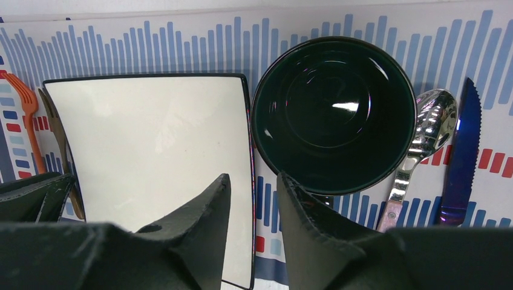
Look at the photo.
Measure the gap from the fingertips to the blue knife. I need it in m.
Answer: 0.171 m.
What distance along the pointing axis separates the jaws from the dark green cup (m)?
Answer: That'd be 0.078 m.
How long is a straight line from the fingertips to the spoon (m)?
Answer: Looks like 0.133 m.
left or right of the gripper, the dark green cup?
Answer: Going by the photo, right.
